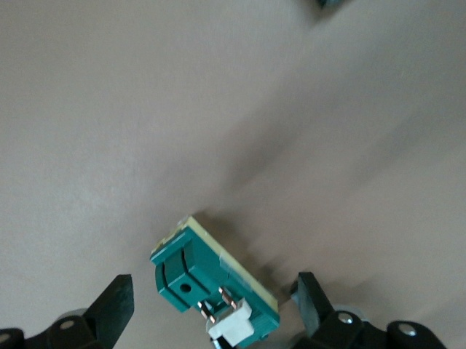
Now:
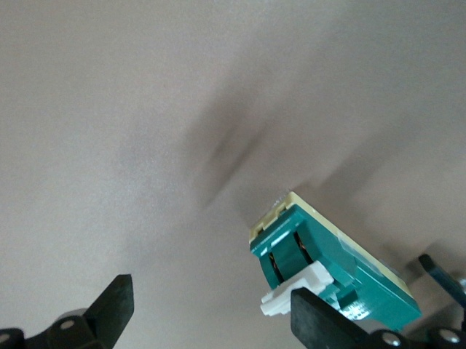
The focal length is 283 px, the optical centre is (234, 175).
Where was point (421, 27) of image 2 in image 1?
[285, 111]
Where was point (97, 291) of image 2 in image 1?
[20, 282]
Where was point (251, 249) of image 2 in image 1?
[151, 257]
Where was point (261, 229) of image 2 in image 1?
[162, 243]
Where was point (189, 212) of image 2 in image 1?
[109, 222]
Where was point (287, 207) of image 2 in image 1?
[182, 228]
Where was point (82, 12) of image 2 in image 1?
[41, 59]
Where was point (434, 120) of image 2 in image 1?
[297, 177]
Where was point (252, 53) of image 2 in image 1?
[166, 109]
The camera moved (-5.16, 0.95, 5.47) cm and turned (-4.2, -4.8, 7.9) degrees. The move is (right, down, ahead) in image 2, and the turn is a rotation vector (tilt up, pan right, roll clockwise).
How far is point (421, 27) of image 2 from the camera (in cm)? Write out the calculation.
In image 1: (285, 111)
Lens distortion: small
Without the rotation = (285, 111) rotated by (4.2, 4.8, -7.9) degrees = (300, 79)
Shift in x = 300 - 421 = -121 px
Pixels from centre = 300 - 234 = 66 px
Depth = (focal length * move right - pixels from centre * move ahead) / shift = (283 * (-5.16) - 66 * 5.47) / (-121) = (-1460.28 - 361.02) / (-121) = -1821.3 / (-121) = 15.1 cm
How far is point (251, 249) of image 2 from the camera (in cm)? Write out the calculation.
In image 1: (151, 257)
Lens distortion: small
Without the rotation = (151, 257) rotated by (4.2, 4.8, -7.9) degrees = (188, 242)
Shift in x = 188 - 251 = -63 px
Pixels from centre = 188 - 234 = -46 px
Depth = (focal length * move right - pixels from centre * move ahead) / shift = (283 * (-5.16) - (-46) * 5.47) / (-63) = (-1460.28 - (-251.62)) / (-63) = -1208.66 / (-63) = 19.2 cm
